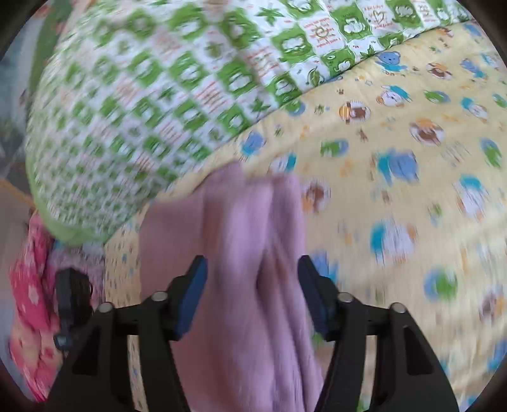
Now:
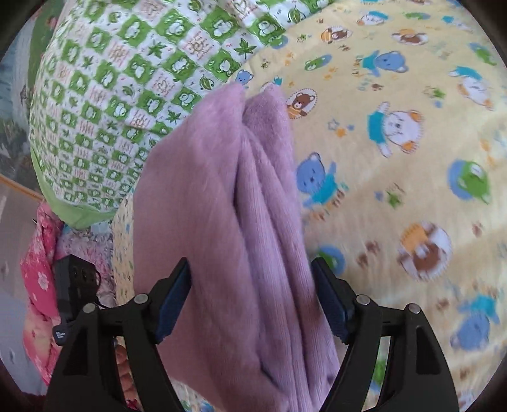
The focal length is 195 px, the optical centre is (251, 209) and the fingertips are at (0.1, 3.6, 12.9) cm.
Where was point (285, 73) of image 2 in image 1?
[299, 150]
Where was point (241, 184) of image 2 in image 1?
[264, 274]
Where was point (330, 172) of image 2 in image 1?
[333, 269]
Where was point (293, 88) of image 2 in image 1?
[307, 174]
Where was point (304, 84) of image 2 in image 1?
[319, 173]
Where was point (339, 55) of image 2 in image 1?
[356, 145]
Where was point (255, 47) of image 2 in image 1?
[269, 106]
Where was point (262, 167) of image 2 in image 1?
[280, 262]
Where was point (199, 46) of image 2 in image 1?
[213, 98]
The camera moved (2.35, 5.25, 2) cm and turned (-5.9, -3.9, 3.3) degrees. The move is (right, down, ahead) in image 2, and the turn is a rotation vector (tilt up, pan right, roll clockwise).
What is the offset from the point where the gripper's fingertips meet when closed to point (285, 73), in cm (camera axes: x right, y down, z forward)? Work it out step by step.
Same point in image 1: (299, 150)
Lens distortion: too large to triangulate
Depth by eye ≈ 15.3 cm
Right of the camera ≈ 3.3 cm
Down from the camera ≈ -13.2 cm
From the fingertips = (right, down, depth) - fingertips = (3.3, -13.2, 15.3) - (0.1, 3.6, 12.9) = (3.2, -16.8, 2.4) cm
If I closed now, would that point be between the fingertips? no
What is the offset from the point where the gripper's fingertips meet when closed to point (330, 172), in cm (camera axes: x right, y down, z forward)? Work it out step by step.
Same point in image 1: (333, 269)
Lens distortion: too large to triangulate
Depth by eye ≈ 11.1 cm
Right of the camera ≈ 4.9 cm
Down from the camera ≈ -2.3 cm
From the fingertips = (right, down, depth) - fingertips = (4.9, -2.3, 11.1) - (0.1, 3.6, 12.9) = (4.8, -5.9, -1.8) cm
If I closed now, would that point be between the fingertips? no
